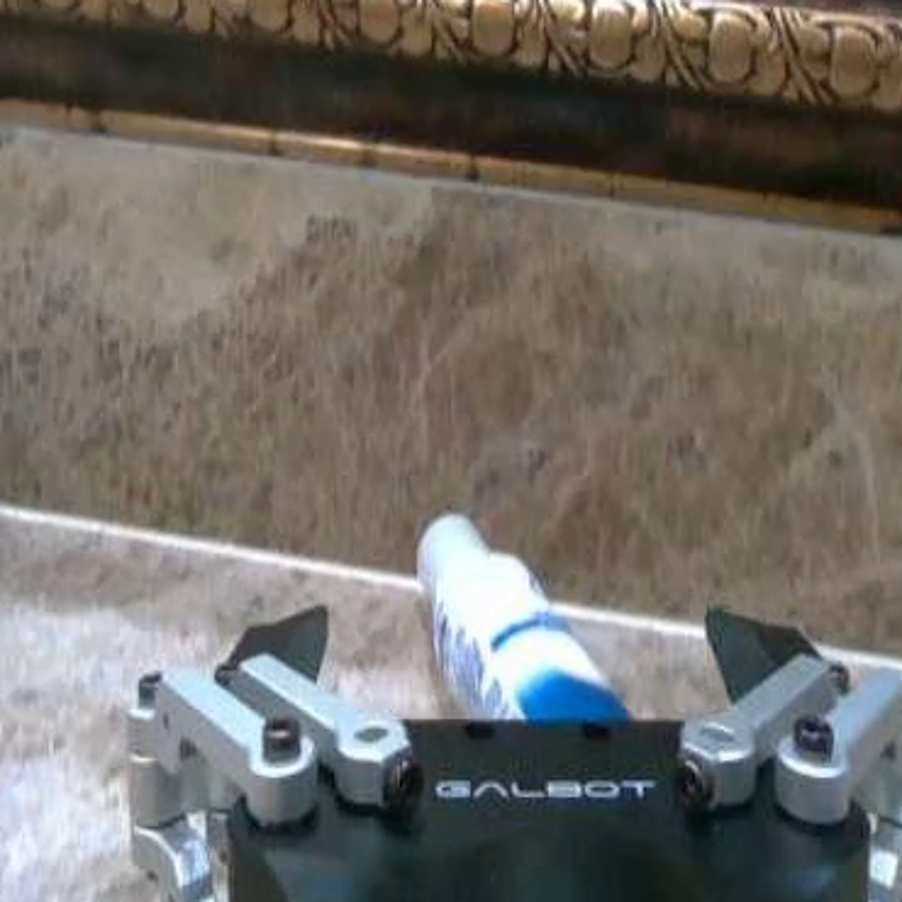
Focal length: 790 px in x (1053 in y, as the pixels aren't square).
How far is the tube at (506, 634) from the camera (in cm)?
24.4
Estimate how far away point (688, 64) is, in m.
0.261
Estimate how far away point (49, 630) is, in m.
0.284
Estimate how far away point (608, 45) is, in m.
0.262
